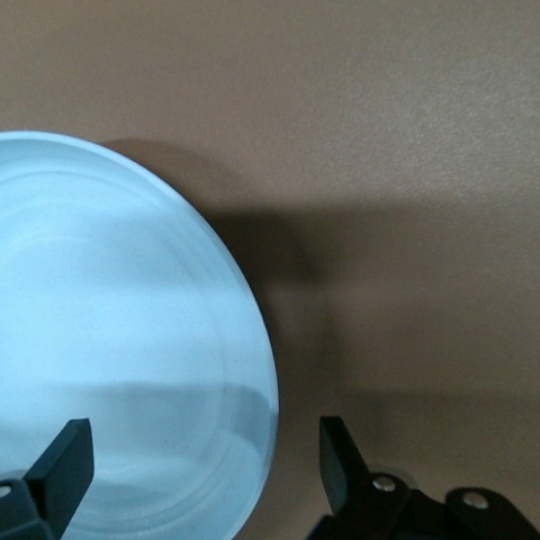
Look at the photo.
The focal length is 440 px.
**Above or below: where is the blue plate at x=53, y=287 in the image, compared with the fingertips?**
above

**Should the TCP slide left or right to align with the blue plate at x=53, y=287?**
left

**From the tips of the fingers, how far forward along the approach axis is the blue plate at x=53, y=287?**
about 4.1cm

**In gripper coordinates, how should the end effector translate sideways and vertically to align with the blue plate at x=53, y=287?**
left 7.2cm, up 4.8cm

